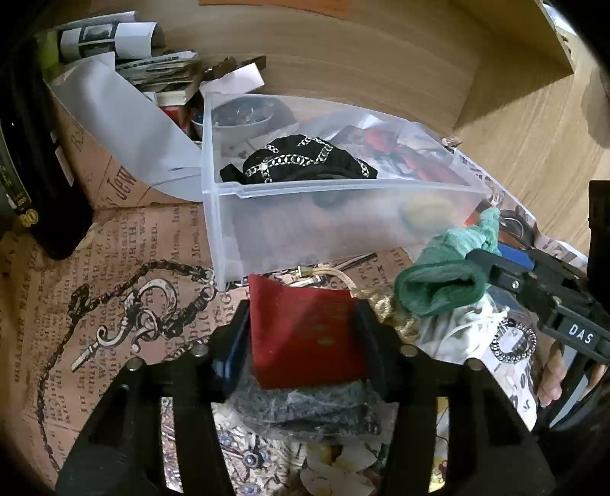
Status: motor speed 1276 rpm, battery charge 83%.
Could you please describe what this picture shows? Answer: A black gripper holds a small red item in front of a clear plastic bin, with jewellery, cloth and other clutter spread around on a patterned surface.
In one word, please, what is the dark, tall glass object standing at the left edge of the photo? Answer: Bottle
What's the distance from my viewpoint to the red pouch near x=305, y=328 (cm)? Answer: 10.5
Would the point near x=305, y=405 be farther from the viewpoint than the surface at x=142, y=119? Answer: No
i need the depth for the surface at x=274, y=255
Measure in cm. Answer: 13.9
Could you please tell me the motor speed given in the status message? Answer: 1276 rpm
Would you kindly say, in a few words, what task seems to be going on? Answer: Sorting small items into a bin
